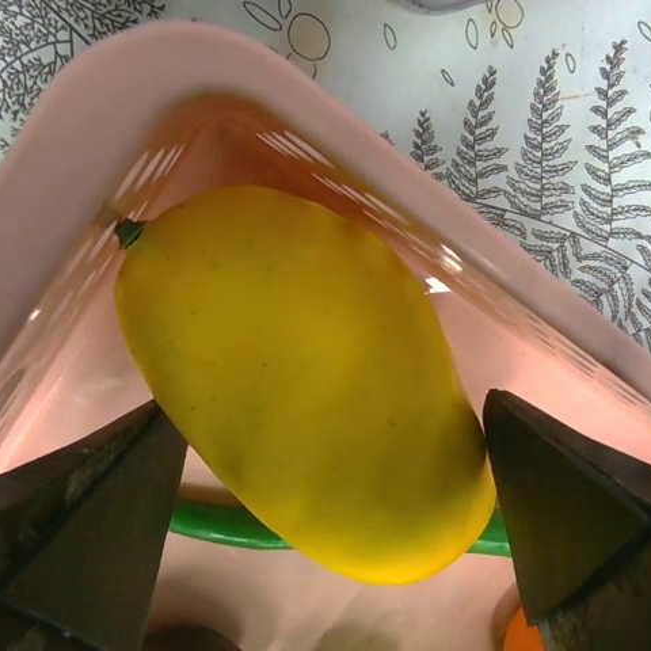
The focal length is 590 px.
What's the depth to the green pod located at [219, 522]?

181 millimeters or so.

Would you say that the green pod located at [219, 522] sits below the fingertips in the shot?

Yes.

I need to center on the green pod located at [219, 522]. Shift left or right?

Left, as far as I can tell.

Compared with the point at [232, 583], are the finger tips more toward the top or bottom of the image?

The finger tips are nearer the top of the image than the point at [232, 583].

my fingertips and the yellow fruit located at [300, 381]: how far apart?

37 millimeters in a straight line.

